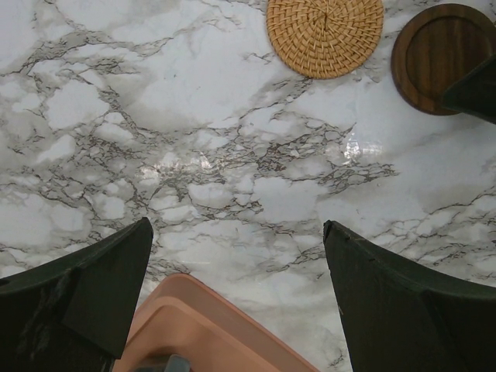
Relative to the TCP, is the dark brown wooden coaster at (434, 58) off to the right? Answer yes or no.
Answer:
Yes
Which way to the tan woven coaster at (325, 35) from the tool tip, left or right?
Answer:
Right
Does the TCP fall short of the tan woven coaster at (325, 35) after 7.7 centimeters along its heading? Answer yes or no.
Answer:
Yes
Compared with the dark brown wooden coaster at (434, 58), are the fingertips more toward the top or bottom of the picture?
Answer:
Bottom
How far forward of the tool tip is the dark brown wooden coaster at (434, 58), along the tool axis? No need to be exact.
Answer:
Around 0.16 meters
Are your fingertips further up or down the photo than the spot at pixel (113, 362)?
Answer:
Up
